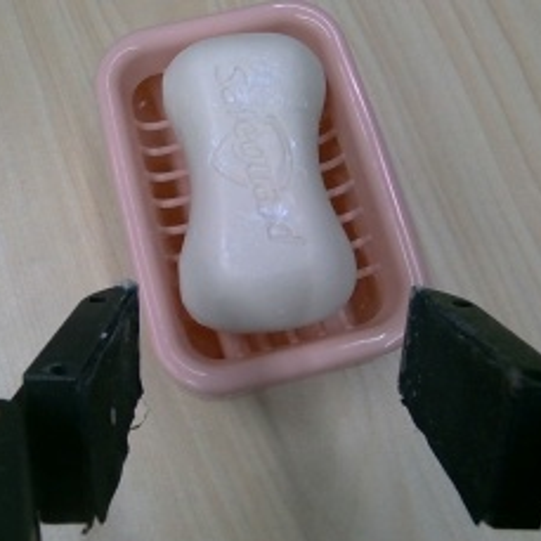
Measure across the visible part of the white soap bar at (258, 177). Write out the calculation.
Real size ≈ 8.7 cm
Edge pixels: (246, 33), (272, 330)
Size in the image = √((272 − 246)² + (330 − 33)²) = 298 px
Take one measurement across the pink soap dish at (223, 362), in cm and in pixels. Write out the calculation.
Real size ≈ 8.4 cm
Edge pixels: (127, 227), (386, 162)
Size in the image = √((386 − 127)² + (227 − 162)²) = 267 px
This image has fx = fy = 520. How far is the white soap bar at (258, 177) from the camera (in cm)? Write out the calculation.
Depth = focal length × real size ÷ size in the image = 520 × 8.7 ÷ 298 = 15.2 cm
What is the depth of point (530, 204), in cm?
19.1
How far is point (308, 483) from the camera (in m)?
0.172
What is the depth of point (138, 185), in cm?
15.9
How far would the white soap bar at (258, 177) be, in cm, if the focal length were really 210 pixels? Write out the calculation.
Depth = focal length × real size ÷ size in the image = 210 × 8.7 ÷ 298 = 6.1 cm
